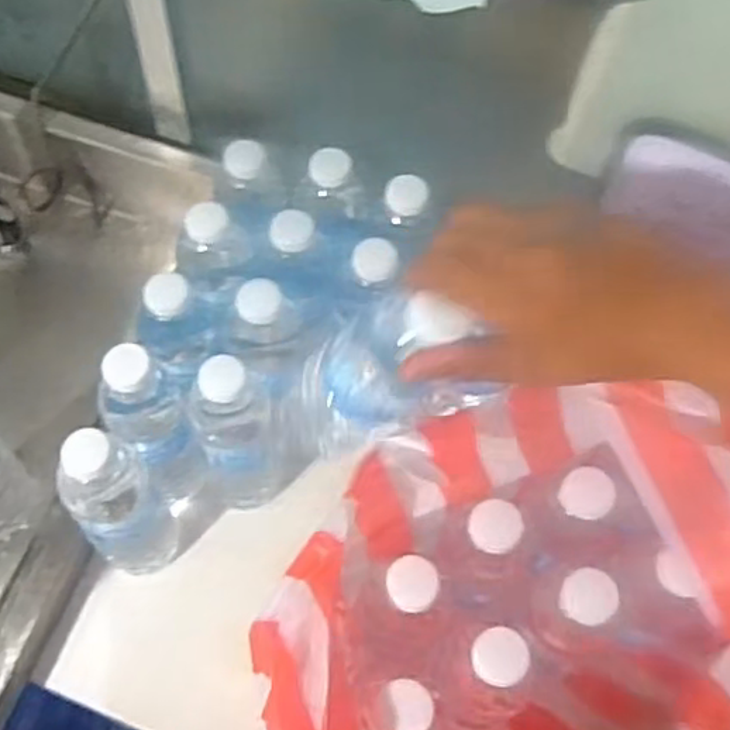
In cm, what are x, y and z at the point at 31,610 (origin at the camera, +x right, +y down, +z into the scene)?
(-24.9, 18.2, 65.7)

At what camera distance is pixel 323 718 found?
1.469 feet

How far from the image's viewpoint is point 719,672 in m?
0.516

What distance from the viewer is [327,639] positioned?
466 mm

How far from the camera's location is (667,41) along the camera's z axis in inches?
20.50

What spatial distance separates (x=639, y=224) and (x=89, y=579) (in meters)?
0.519

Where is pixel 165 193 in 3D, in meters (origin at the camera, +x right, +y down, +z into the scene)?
(-0.180, -0.155, 0.781)

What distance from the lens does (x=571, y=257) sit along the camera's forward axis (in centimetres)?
39.6

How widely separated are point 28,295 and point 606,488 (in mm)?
536

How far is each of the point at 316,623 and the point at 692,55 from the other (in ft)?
1.273

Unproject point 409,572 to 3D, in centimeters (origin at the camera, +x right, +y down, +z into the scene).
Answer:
(2.5, 11.9, 52.1)

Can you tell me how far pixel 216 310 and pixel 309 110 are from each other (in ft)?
0.592

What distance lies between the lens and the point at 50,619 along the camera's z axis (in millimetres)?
678

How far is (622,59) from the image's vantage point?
538 mm

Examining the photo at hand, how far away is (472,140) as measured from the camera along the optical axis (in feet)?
2.309

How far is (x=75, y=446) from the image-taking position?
55.0cm

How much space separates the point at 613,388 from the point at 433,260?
6.78 inches

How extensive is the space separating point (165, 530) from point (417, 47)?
418mm
